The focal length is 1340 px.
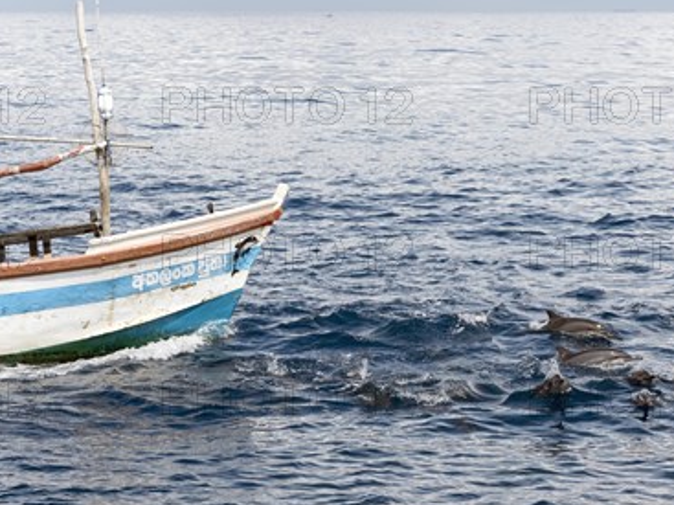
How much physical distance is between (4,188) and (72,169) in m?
4.72

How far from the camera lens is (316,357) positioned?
24848 millimetres

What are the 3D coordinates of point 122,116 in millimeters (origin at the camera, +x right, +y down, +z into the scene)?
(-10424, -6589, 65241)

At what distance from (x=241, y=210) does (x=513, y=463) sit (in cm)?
753

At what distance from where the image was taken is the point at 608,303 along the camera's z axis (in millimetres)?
28836

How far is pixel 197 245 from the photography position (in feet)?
78.9

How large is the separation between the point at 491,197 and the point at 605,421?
73.6ft

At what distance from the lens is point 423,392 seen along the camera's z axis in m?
22.6

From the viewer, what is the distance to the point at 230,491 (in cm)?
1869

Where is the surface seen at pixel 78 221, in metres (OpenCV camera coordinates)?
(-7.51, -0.90, 38.94)

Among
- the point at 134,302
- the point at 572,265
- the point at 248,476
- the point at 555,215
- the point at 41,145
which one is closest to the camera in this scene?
the point at 248,476

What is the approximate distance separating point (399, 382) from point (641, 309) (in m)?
7.48

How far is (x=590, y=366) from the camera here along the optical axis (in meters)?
23.7

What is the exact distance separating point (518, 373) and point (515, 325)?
3.14 m

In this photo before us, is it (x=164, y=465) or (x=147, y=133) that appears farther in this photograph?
(x=147, y=133)

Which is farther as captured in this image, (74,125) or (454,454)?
(74,125)

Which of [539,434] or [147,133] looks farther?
[147,133]

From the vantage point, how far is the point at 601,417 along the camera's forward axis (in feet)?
70.3

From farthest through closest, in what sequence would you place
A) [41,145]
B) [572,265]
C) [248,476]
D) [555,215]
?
[41,145]
[555,215]
[572,265]
[248,476]

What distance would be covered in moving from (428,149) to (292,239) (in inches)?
753

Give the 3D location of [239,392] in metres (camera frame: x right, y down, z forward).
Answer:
(-1.66, 2.39, 22.86)

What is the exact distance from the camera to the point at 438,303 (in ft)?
93.2

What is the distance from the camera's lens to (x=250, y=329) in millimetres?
26724
